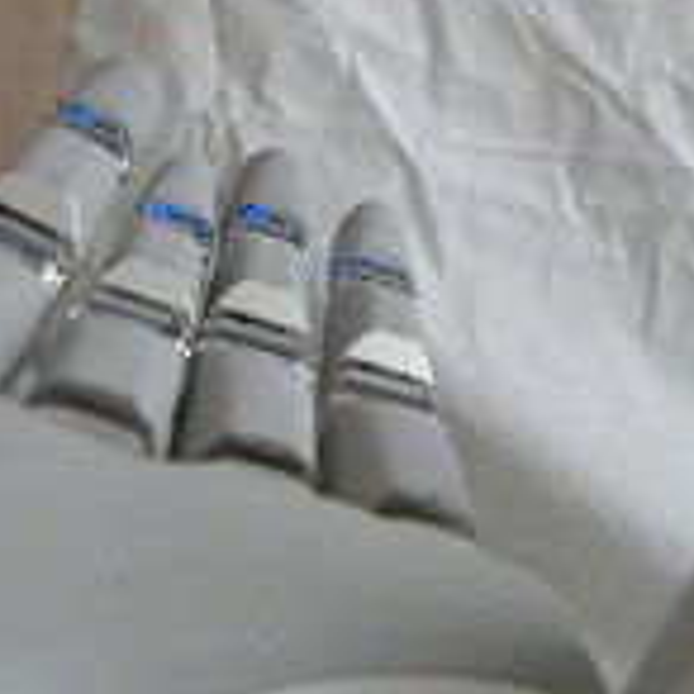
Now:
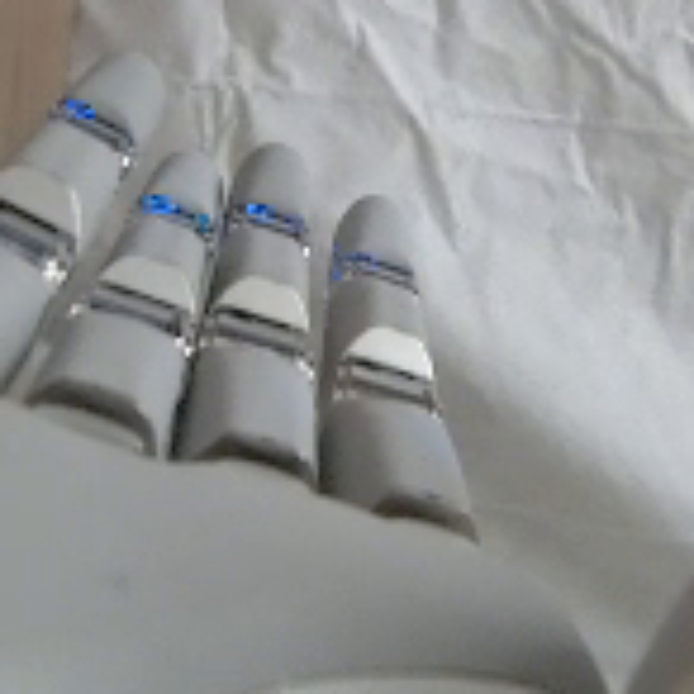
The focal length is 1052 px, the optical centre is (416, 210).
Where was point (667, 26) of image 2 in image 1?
[655, 59]
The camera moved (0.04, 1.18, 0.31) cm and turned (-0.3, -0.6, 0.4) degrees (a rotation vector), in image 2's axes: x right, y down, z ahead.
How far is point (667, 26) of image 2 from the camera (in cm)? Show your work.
In image 1: (655, 59)
Lens distortion: small, but non-square pixels can throw off triangulation
Depth ≈ 56.7 cm
